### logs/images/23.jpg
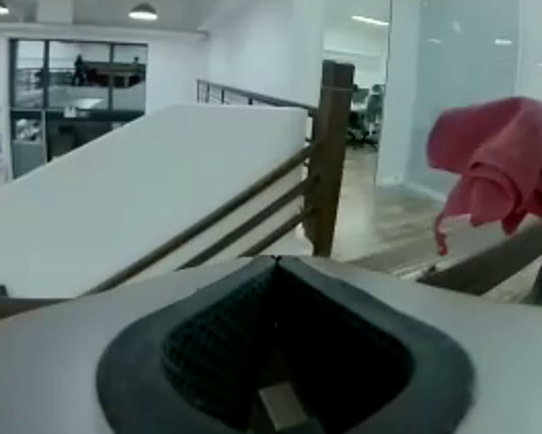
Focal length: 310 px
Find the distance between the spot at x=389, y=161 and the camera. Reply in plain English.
Close to 12.9 ft.
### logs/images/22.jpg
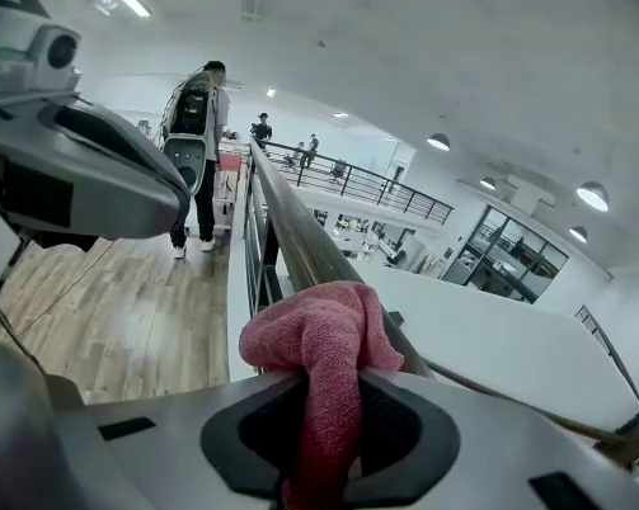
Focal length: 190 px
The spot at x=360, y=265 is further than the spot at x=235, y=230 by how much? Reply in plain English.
1.8 ft behind.
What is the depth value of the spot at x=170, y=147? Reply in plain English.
That's 3.5 ft.
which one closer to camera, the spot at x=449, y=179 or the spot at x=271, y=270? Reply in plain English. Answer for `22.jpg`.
The spot at x=271, y=270, it seems.
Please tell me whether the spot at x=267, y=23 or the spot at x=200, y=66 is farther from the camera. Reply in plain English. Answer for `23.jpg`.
Looks like the spot at x=200, y=66.
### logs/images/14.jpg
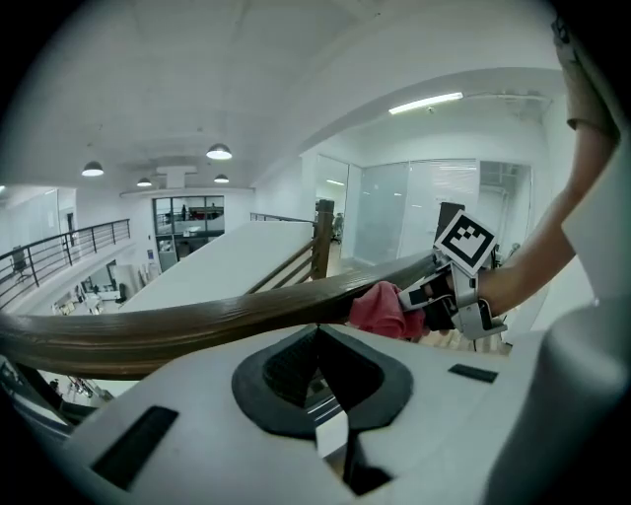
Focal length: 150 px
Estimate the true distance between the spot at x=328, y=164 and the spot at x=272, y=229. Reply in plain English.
Roughly 9.3 ft in a straight line.
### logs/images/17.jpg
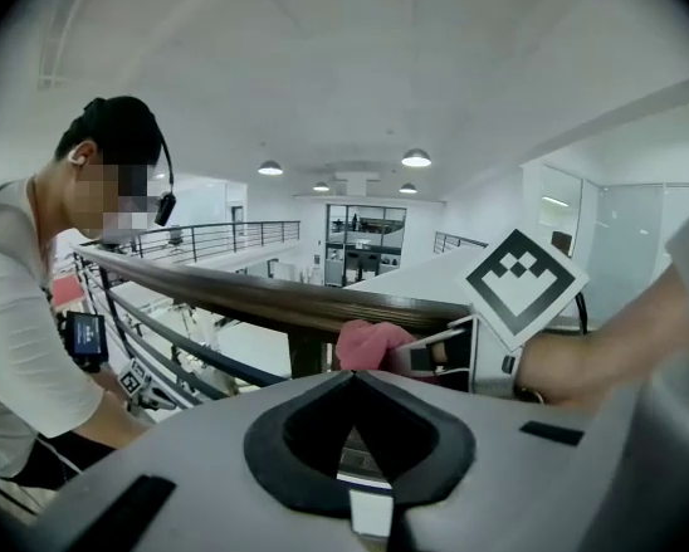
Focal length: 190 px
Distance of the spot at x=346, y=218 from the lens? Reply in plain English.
It's roughly 31.0 ft from the lens.
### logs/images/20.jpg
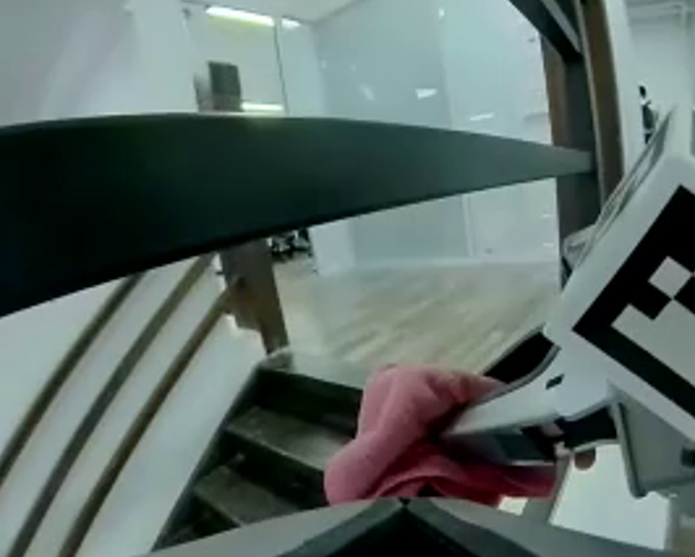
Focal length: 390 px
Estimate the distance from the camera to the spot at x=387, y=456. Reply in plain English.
Somewhere near 0.7 ft.
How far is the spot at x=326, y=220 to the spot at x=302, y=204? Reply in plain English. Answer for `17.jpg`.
About 5.1 ft, straight-line.
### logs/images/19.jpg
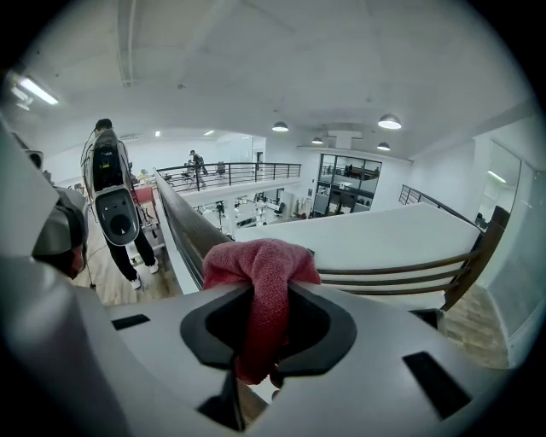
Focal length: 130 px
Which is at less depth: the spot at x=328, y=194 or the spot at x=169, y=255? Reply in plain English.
The spot at x=169, y=255.
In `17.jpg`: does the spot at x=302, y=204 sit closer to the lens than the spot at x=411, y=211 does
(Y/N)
N
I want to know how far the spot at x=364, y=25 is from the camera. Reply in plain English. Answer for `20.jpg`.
Estimated at 11.7 ft.
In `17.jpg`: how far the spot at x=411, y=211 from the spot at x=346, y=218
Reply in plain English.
Around 10.6 ft, point to point.
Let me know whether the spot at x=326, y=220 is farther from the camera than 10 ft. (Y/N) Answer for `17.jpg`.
Y
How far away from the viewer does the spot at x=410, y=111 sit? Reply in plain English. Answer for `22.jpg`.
About 14.4 ft.
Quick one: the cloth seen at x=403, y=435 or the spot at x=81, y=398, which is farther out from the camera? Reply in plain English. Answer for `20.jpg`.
That would be the spot at x=81, y=398.
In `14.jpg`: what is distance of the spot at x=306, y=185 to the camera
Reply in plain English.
Close to 9.8 ft.
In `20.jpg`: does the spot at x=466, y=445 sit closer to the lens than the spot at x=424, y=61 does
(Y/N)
Y
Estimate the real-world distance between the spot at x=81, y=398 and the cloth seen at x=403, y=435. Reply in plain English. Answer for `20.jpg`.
About 5.2 ft, straight-line.
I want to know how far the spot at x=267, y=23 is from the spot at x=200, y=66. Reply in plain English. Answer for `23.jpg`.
It comes to 16.9 ft.
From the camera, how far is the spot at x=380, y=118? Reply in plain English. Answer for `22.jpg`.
It's about 15.5 ft away.
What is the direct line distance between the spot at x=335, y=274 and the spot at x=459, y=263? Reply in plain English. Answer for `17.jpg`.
I'd say 28.7 ft.
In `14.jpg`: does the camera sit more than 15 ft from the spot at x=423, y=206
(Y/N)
N
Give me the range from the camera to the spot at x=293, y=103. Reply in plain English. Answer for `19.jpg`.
Around 13.9 ft.
